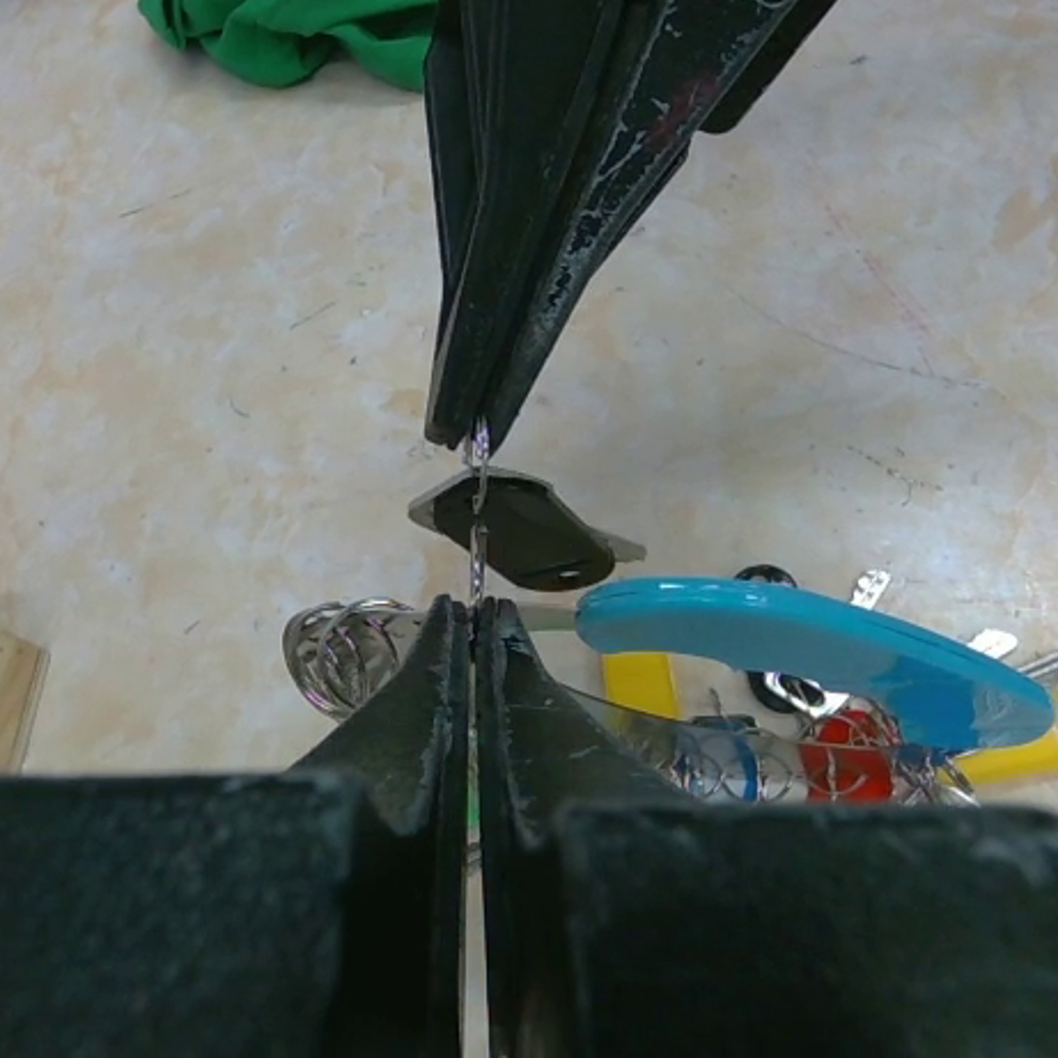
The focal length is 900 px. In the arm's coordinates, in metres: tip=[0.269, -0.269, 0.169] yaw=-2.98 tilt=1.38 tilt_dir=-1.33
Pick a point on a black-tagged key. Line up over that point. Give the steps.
Black-tagged key: pixel (545, 547)
Where the gripper would land: (681, 790)
Gap right in the picture ≈ 0.008 m, after correcting for the viewing angle (in raw pixels, the point is left of the landing spot)
Gap up in the picture ≈ 0.017 m
Picture right, in the arm's axes = (cos(yaw), sin(yaw)) = (cos(-2.98), sin(-2.98)) = (-0.987, -0.161)
Picture up, in the arm's axes = (-sin(yaw), cos(yaw)) = (0.161, -0.987)
Move = gap right × picture right + gap up × picture up = 0.008 × (-0.987, -0.161) + 0.017 × (0.161, -0.987) = (-0.005, -0.018) m
Goal = tip + move = (0.269, -0.269) + (-0.005, -0.018) = (0.264, -0.287) m
Length of the move = √((-0.005)² + (-0.018)²) = 0.019 m
Lined up before moving (within 0.02 m)? 0.019 < 0.02, so yes
